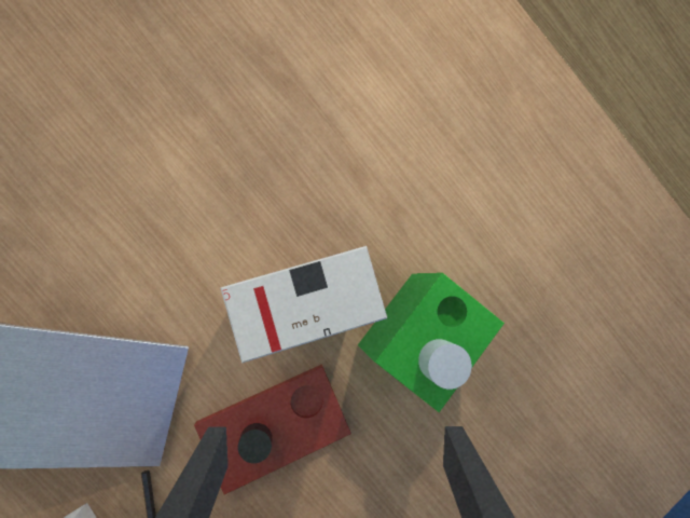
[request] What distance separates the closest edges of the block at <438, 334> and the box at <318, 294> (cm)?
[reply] 2.2
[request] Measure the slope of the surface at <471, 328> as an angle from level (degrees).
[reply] 0
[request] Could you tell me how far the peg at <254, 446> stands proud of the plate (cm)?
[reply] 1.5
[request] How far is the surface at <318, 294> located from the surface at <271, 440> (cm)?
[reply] 15.1
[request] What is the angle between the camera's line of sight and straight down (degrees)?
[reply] 7
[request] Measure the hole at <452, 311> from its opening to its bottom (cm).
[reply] 1.2
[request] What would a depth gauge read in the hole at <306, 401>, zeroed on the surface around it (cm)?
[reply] 0.5
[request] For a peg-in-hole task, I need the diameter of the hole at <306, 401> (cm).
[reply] 2.4
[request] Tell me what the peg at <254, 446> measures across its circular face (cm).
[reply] 2.4
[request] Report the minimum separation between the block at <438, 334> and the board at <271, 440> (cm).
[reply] 3.1
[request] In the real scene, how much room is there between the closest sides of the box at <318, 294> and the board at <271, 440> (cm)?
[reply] 3.7
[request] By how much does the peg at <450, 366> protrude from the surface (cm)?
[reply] 2.1
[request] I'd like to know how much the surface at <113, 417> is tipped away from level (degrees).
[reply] 26
